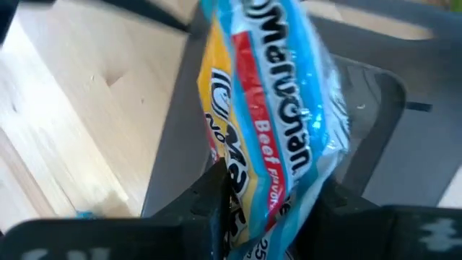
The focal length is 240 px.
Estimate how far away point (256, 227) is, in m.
0.07
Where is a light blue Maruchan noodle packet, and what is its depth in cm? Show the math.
Pixel: (286, 101)
Endpoints: (240, 130), (347, 123)
Span in pixels = √((347 − 240)² + (130 − 123)²) = 107 px
True span ≈ 3.2 cm
Depth = focal length × true span ÷ span in pixels = 240 × 3.2 ÷ 107 = 7.2 cm
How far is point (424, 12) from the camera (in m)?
0.15
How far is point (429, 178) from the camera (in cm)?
16.1
